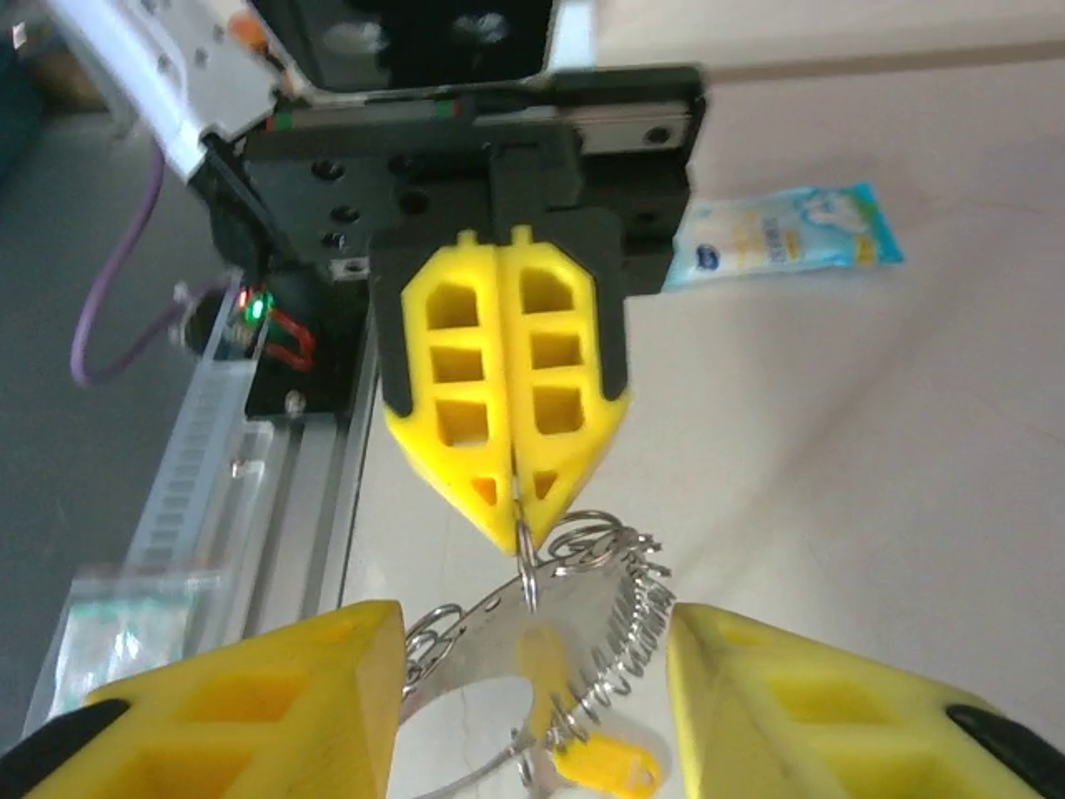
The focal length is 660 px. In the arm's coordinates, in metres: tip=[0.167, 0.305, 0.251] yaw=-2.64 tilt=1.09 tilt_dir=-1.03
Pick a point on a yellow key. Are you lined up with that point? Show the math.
Yellow key: at (603, 769)
Spot straight below the gripper: (568, 792)
Error right in the image ~ 0.016 m
Error up in the image ~ 0.011 m
Image right, in the arm's axes = (cos(yaw), sin(yaw)) = (cos(-2.64), sin(-2.64)) = (-0.877, -0.481)
Image up, in the arm's axes = (-sin(yaw), cos(yaw)) = (0.481, -0.877)
Move = error right * image right + error up * image up = 0.016 * (-0.877, -0.481) + 0.011 * (0.481, -0.877) = (-0.009, -0.017) m
New position = tip + move = (0.167, 0.305) + (-0.009, -0.017) = (0.158, 0.288) m
Distance to move = sqrt((-0.009)**2 + (-0.017)**2) = 0.019 m
Lined up (within 0.02 m)? 0.019 < 0.02, so yes
